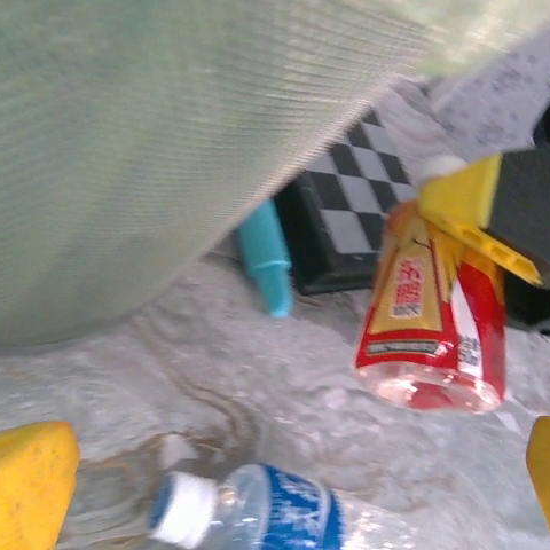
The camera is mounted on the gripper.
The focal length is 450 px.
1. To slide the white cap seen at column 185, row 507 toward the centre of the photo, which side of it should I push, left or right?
left
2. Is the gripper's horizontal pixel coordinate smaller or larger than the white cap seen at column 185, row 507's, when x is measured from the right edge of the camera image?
smaller
